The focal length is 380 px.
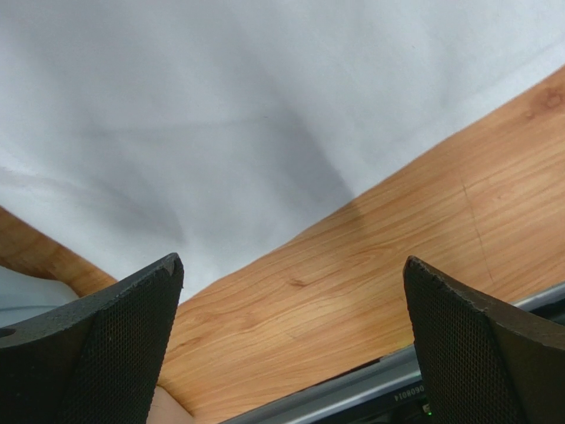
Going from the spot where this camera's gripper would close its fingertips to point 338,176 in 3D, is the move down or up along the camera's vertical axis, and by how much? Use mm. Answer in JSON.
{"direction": "up", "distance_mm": 35}

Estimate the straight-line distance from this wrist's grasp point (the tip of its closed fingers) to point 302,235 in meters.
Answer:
0.026

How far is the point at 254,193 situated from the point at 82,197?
0.068 meters

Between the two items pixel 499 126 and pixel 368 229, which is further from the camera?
pixel 368 229

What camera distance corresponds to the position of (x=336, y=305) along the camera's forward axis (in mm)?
202

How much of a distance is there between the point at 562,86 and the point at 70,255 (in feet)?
0.690

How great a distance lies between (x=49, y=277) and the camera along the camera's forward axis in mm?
175

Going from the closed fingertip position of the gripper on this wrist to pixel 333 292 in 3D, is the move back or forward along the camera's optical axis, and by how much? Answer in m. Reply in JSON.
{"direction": "forward", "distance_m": 0.047}

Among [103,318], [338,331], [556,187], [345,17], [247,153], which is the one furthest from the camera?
[338,331]

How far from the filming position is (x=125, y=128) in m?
0.137

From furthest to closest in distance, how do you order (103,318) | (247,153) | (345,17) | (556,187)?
(556,187) > (247,153) > (345,17) > (103,318)

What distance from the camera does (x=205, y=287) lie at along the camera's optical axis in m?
0.186

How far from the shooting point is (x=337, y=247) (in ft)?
0.585

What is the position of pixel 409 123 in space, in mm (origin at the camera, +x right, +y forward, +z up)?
(48, 143, 33)

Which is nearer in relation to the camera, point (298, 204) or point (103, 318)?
point (103, 318)

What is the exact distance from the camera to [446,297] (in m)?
0.105

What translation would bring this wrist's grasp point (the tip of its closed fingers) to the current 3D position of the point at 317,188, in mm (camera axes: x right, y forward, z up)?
(11, 9, 30)

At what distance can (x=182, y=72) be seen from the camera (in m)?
0.127

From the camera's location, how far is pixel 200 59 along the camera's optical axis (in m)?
0.125

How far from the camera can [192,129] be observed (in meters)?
0.139

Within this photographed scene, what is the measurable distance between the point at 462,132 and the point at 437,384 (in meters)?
0.093

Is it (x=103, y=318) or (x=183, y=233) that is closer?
(x=103, y=318)

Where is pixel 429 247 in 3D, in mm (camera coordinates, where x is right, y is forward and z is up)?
(72, 183, -17)

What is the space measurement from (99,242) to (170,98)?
0.243ft

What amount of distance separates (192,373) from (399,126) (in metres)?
0.184

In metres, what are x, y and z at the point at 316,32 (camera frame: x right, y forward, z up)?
(0.011, 0.122, 0.057)
